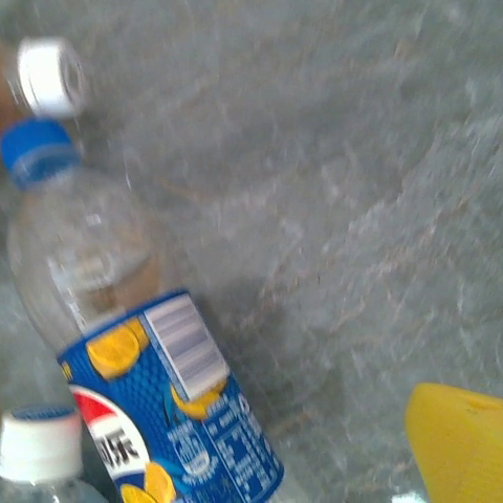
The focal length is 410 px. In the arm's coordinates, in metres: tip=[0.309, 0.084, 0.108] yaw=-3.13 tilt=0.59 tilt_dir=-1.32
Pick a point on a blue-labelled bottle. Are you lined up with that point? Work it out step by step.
Blue-labelled bottle: pixel (175, 410)
Where the gripper would land: (225, 362)
Offset right in the image ≈ -0.015 m
Offset up in the image ≈ -0.014 m
Image right, in the arm's axes = (cos(yaw), sin(yaw)) = (cos(-3.13), sin(-3.13)) = (-1.000, -0.012)
Image up, in the arm's axes = (-sin(yaw), cos(yaw)) = (0.012, -1.000)
Move = offset right × image right + offset up × image up = -0.015 × (-1.000, -0.012) + (-0.014) × (0.012, -1.000) = (0.015, 0.014) m
Target = tip + move = (0.309, 0.084) + (0.015, 0.014) = (0.324, 0.098) m
Length of the move = √(0.015² + 0.014²) = 0.021 m
Lined up (within 0.02 m)? 0.021 ≥ 0.02, so no
